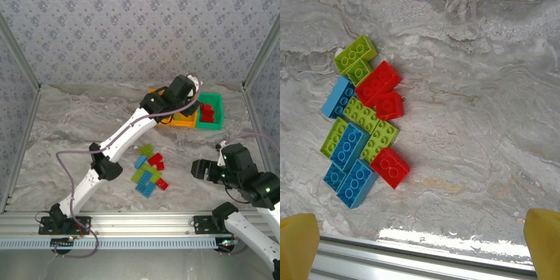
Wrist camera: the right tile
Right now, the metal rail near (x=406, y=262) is 11 in from the gripper tips.
